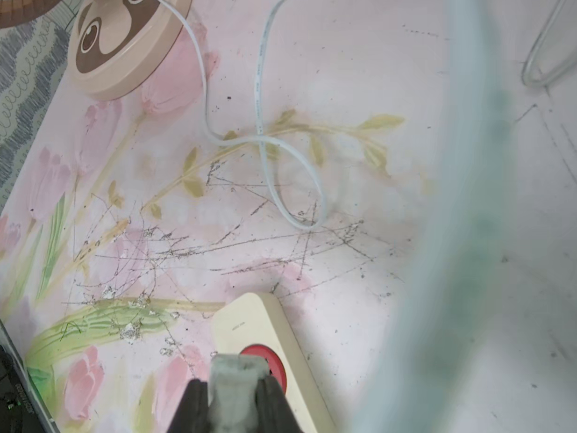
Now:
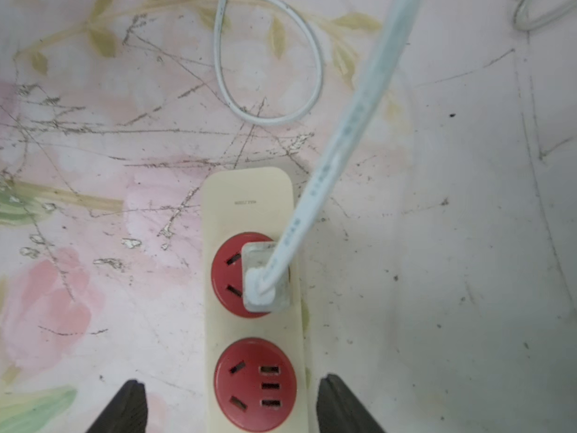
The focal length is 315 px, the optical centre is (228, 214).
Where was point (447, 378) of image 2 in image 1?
out of view
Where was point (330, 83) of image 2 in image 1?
[367, 176]
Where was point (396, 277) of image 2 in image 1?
[473, 339]
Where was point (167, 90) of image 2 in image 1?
[242, 211]
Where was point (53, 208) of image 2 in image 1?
[177, 316]
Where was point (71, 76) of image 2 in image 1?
[177, 216]
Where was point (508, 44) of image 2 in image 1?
[527, 102]
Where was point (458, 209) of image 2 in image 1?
[520, 263]
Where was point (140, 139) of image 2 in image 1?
[229, 252]
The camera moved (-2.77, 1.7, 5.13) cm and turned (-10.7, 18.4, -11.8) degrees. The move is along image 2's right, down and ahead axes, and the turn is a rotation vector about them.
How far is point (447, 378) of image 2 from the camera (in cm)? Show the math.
Same point in image 1: out of view, so can't triangulate
Estimated depth ≈ 15.3 cm
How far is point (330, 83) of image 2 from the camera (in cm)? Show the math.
Same point in image 1: (367, 176)
Lens distortion: small, but non-square pixels can throw off triangulation
Estimated depth ≈ 18.4 cm
